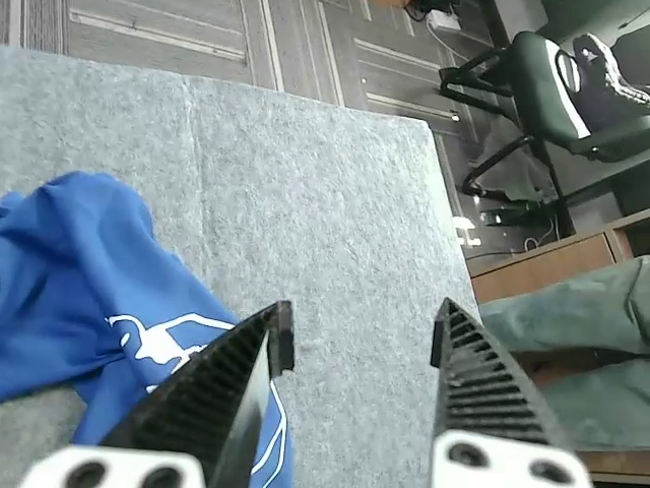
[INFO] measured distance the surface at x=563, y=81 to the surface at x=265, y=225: 170.9 centimetres
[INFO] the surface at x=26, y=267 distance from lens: 28.0 centimetres
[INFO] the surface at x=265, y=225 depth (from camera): 39.4 centimetres
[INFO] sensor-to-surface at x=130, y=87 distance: 36.8 centimetres
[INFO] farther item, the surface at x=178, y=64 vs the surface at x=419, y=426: The surface at x=178, y=64
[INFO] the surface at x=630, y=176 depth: 172.4 centimetres
